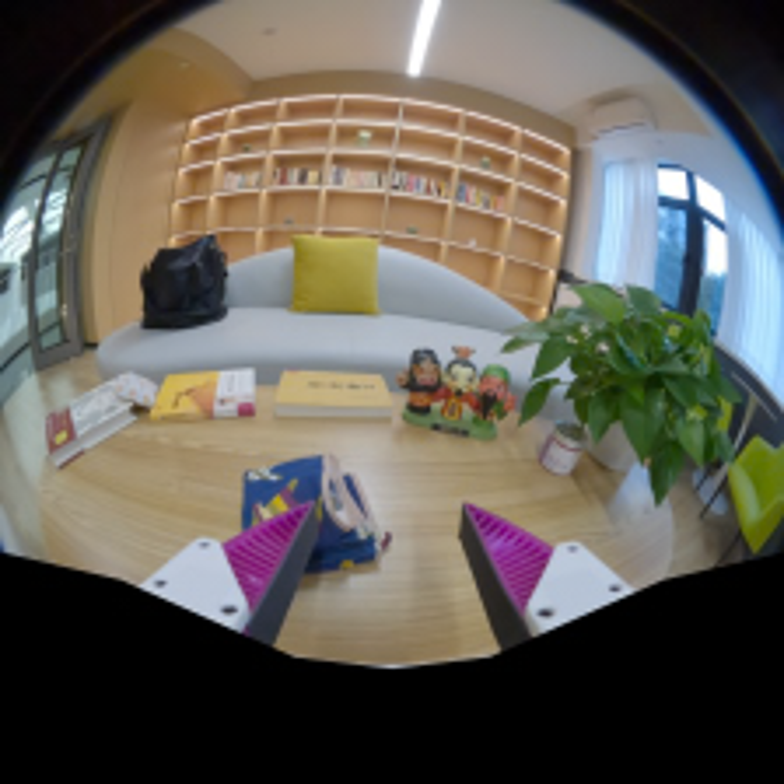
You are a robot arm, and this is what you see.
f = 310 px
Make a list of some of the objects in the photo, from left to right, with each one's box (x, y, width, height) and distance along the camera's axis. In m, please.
1. light gray sofa: [98, 245, 438, 151], 1.433 m
2. black leather bag: [140, 234, 88, 95], 0.858 m
3. yellow and white book: [150, 368, 106, 52], 0.481 m
4. wooden bookshelf: [168, 94, 402, 224], 2.416 m
5. yellow and white book: [273, 371, 119, 49], 0.521 m
6. yellow pillow: [290, 234, 88, 81], 1.260 m
7. colorful cartoon figurine: [396, 346, 45, 70], 0.511 m
8. colorful cartoon figurine: [434, 346, 46, 74], 0.504 m
9. colorful cartoon figurine: [472, 364, 42, 74], 0.503 m
10. white tin can: [539, 424, 45, 52], 0.428 m

